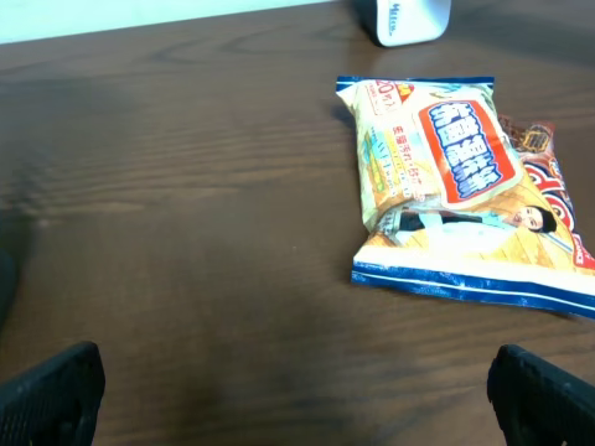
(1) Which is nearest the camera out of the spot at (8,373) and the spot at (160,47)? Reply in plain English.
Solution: For the spot at (8,373) versus the spot at (160,47), closer to the camera is the spot at (8,373).
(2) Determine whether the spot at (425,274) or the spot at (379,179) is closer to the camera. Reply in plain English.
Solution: Comparing how far the spot at (425,274) and the spot at (379,179) are from the camera, the nearer is the spot at (425,274).
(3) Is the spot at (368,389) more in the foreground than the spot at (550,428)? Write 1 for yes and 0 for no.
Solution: 0
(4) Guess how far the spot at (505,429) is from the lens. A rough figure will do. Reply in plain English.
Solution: The camera is separated from the spot at (505,429) by 9 centimeters.
